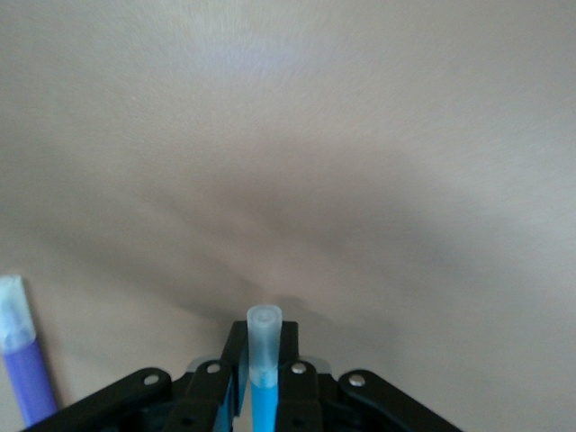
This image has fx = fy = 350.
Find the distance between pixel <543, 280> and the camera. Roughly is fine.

about 18 cm

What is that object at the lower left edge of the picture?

A purple marker with a translucent cap

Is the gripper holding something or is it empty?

The gripper is closed around a bright blue item with a translucent top.

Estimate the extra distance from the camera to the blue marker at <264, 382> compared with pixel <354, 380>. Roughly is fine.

about 5 cm

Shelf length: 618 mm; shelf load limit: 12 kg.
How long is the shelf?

The shelf is 618 mm long.

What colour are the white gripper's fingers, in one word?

Black

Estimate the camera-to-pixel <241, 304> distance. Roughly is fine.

about 18 cm

